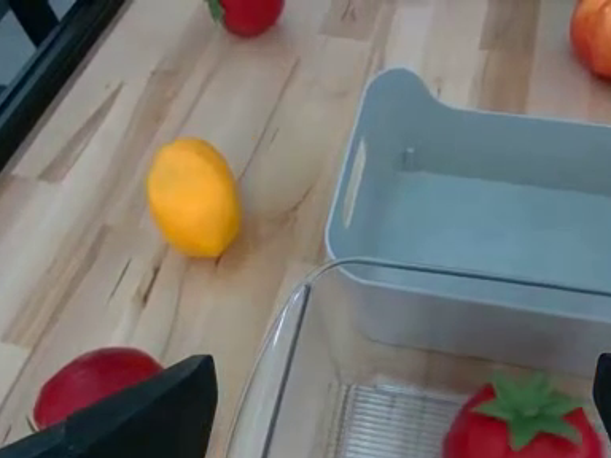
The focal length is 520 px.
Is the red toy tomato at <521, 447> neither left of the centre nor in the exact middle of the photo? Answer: yes
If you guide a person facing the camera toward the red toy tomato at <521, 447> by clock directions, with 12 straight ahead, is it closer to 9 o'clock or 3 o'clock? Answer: 9 o'clock
